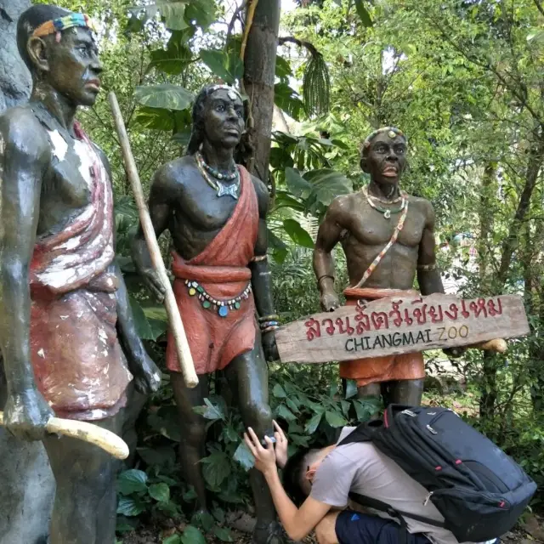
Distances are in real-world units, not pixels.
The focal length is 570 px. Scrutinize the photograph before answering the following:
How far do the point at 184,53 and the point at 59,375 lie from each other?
262cm

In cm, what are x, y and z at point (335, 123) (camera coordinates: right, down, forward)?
(70, -164, 629)

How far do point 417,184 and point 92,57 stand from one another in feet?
14.4

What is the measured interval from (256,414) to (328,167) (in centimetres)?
225

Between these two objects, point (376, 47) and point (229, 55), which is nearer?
point (229, 55)

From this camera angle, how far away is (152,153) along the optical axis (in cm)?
529

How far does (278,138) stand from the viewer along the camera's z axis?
4109 millimetres

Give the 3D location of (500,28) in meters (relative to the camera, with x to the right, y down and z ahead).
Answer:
(1.67, -1.79, 4.17)

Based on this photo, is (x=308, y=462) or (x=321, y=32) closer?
(x=308, y=462)

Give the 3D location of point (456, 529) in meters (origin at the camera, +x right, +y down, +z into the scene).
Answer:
(0.61, 0.85, 1.89)

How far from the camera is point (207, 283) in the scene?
269 centimetres

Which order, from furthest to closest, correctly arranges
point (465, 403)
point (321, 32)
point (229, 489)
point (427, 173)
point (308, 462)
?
point (321, 32) > point (427, 173) > point (465, 403) > point (229, 489) > point (308, 462)

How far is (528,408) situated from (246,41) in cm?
304

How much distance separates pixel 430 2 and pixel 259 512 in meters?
3.66

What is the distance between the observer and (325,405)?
10.1ft

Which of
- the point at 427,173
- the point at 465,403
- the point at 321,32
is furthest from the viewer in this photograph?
the point at 321,32

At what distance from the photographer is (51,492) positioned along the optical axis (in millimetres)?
2523

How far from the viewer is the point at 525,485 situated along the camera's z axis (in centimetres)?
196

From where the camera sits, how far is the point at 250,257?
9.29 feet

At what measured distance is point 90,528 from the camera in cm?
182

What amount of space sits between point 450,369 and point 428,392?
106cm

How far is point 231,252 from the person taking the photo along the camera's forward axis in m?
2.69

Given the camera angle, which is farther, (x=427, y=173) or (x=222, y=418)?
(x=427, y=173)
